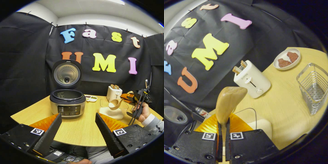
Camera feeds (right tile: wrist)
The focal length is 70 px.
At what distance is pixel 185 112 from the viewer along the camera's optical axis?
270 mm

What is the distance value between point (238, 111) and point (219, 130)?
37.1 cm

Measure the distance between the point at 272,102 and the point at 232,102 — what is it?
0.850ft

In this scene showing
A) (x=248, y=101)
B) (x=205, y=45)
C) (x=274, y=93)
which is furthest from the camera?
(x=205, y=45)

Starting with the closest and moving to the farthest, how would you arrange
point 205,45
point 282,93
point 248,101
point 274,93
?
point 282,93 < point 274,93 < point 248,101 < point 205,45

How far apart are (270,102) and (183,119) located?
496 millimetres

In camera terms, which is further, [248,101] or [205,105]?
[205,105]

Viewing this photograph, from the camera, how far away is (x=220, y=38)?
0.56 meters

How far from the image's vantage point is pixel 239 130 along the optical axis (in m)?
0.07

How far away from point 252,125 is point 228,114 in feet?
0.66

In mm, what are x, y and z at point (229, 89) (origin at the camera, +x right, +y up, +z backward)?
(-21, -11, -95)

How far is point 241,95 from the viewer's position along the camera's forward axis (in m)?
0.10

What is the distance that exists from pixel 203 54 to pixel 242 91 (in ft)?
2.38

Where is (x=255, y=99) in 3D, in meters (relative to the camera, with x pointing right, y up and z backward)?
(0.057, -0.109, -0.412)

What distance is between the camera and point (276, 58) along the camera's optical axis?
499 mm

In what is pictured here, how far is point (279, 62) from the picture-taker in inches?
18.03

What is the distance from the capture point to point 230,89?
0.311ft

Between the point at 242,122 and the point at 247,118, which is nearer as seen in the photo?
the point at 242,122

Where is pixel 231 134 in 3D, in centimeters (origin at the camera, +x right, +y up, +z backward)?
(-1.0, -6.5, -6.0)

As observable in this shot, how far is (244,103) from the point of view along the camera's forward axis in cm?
44.8

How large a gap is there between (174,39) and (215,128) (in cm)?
116.3

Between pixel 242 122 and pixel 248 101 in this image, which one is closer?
pixel 242 122

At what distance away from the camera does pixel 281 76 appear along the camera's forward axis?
38.5 centimetres
